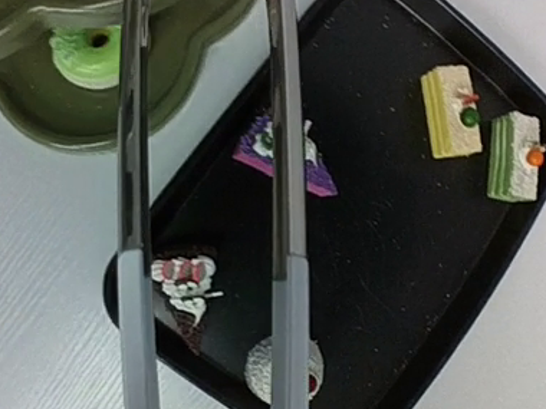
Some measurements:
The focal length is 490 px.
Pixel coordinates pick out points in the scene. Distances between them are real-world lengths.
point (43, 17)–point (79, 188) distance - 6.3 inches
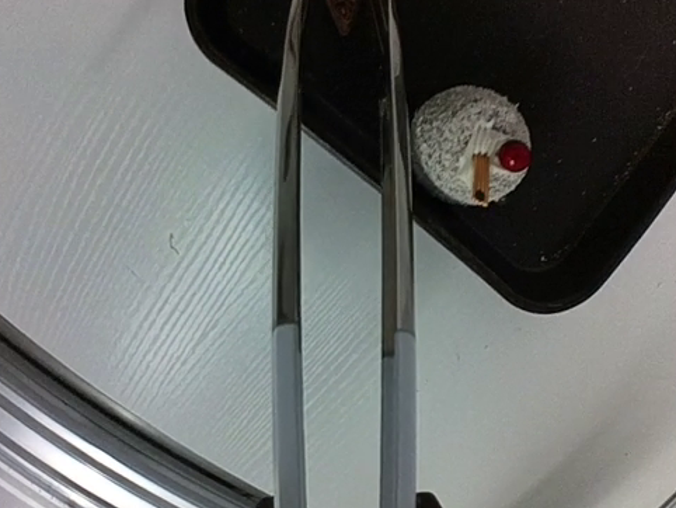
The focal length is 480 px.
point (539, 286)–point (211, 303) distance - 6.5 inches
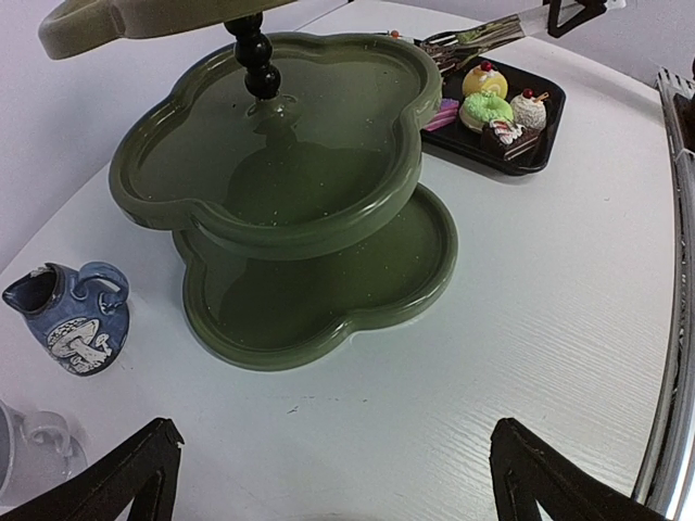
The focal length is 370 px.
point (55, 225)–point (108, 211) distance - 3.8 inches
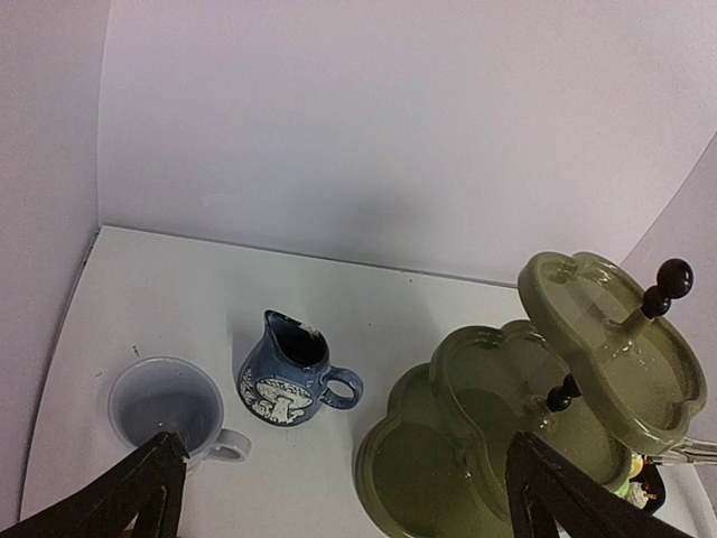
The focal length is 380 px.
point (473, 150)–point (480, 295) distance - 10.9 inches
